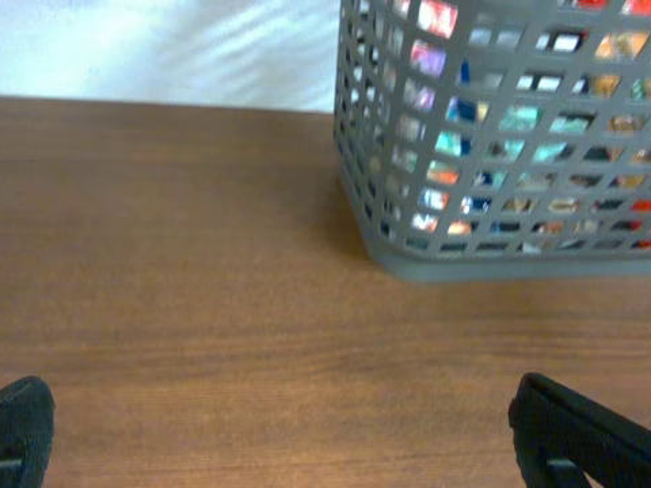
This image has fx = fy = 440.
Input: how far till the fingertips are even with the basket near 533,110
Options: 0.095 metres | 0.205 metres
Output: 0.205 metres
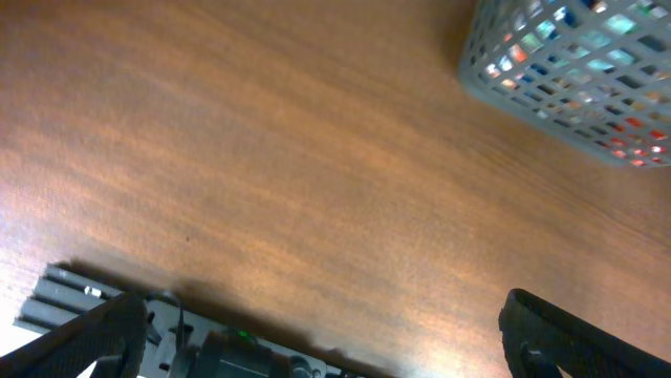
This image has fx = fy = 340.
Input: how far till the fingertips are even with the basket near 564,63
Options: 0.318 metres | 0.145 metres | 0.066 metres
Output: 0.318 metres
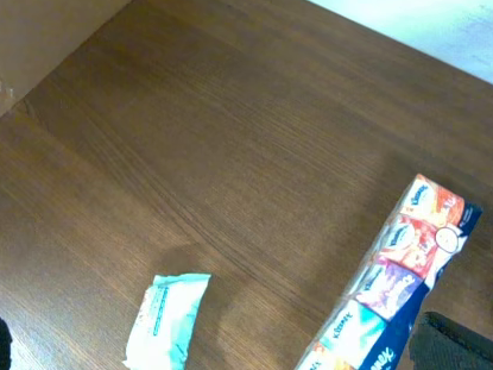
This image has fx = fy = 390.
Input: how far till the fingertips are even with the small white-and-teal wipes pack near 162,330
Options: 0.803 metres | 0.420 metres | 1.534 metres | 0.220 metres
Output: 0.220 metres
